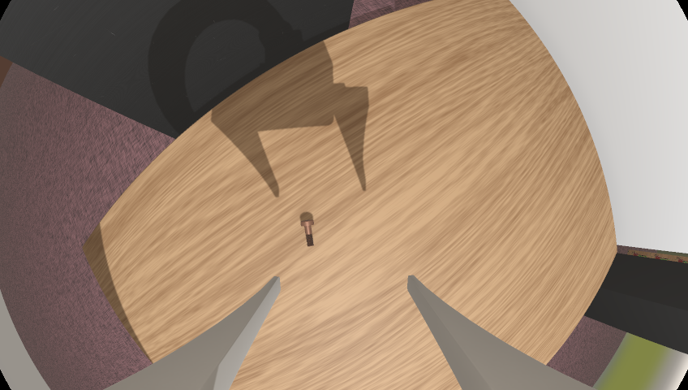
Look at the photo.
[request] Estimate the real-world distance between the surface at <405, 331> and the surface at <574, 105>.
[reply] It's about 448 mm.
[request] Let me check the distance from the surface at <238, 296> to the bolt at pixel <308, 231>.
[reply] Just about 96 mm.
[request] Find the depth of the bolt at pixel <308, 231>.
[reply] Somewhere near 198 mm.
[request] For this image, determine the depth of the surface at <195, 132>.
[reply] Close to 197 mm.
